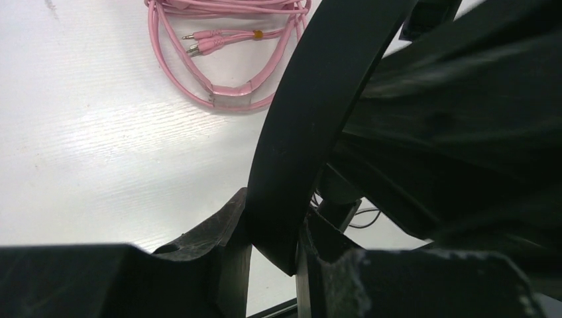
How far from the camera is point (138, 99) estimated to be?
0.341 metres

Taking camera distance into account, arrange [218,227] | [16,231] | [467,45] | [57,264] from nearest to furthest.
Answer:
[57,264], [467,45], [218,227], [16,231]

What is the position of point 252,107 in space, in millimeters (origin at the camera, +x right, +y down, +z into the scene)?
(-40, -67, 355)

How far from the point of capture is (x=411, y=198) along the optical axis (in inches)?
3.90

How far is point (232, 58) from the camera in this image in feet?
1.213

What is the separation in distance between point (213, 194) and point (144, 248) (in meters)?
0.105

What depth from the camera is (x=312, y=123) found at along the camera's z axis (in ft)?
0.271

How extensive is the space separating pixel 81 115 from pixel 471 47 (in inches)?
14.83

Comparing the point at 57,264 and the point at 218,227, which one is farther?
the point at 218,227

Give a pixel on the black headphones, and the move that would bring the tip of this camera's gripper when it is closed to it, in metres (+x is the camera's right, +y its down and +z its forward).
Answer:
(311, 99), offset (0.012, -0.034, -0.068)

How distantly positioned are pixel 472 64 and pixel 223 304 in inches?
3.51

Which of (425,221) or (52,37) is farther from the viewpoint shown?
(52,37)

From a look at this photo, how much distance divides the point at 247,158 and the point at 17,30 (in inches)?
11.11

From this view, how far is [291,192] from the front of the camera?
92mm

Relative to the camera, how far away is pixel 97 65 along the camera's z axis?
1.070ft

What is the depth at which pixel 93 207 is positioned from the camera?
0.332m

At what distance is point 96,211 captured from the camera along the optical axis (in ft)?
1.091

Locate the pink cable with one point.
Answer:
[232,99]

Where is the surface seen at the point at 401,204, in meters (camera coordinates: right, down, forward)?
(0.043, 0.016, 0.107)
